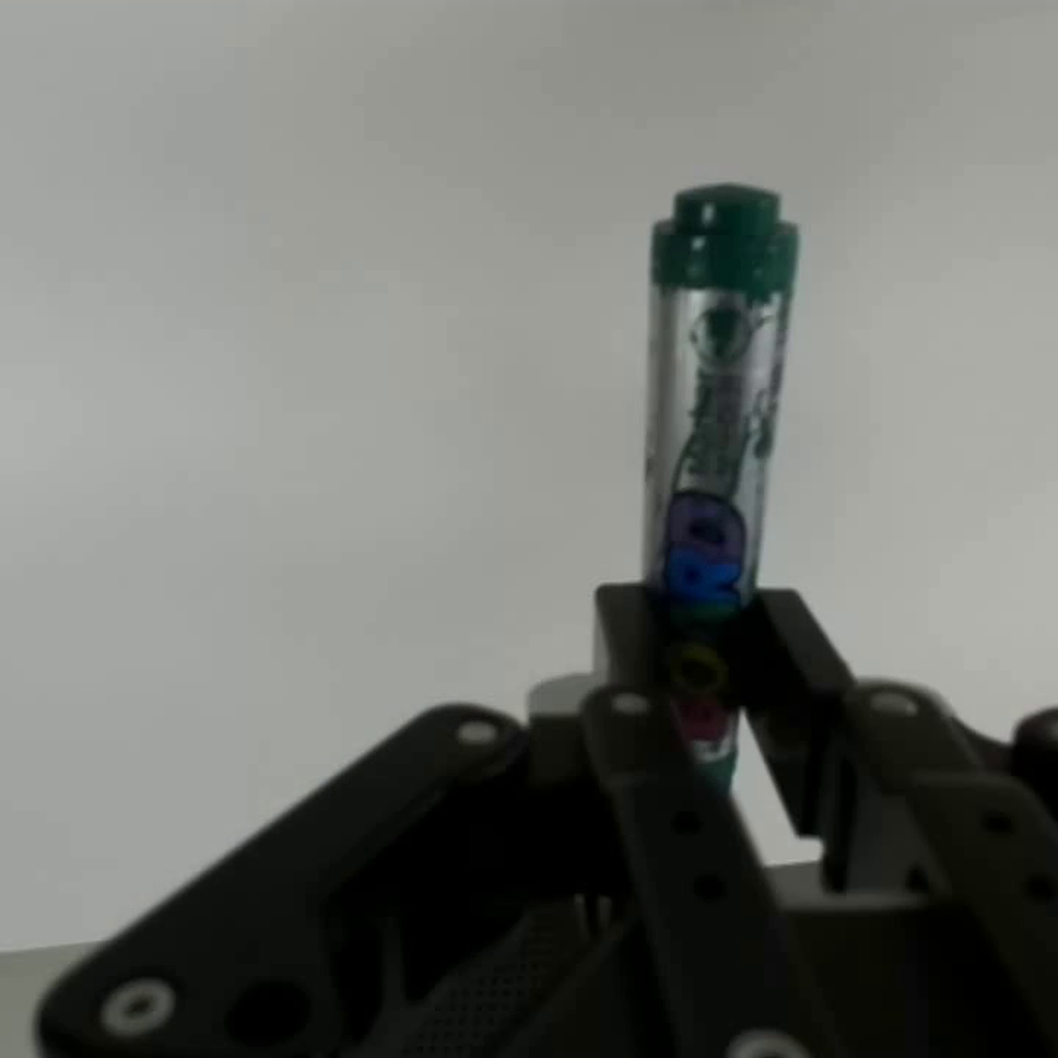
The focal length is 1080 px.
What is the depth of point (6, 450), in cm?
36.2
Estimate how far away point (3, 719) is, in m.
0.46
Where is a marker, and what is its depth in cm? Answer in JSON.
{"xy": [723, 398], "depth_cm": 14.7}
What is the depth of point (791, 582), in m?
0.37
